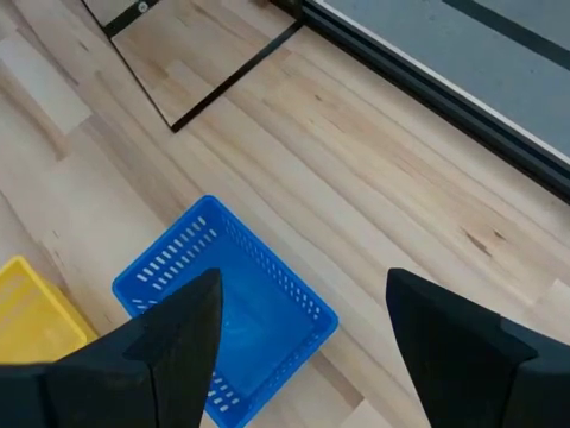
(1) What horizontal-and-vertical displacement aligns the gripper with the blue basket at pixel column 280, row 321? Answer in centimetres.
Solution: 0.4 centimetres to the left and 15.2 centimetres down
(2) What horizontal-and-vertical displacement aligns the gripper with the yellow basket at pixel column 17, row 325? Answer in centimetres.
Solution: 25.7 centimetres to the left and 17.2 centimetres down
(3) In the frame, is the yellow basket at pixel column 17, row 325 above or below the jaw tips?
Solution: below
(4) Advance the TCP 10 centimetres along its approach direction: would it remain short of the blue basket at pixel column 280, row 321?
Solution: yep
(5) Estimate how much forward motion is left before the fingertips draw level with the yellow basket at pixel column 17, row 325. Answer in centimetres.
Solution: 21.1 centimetres
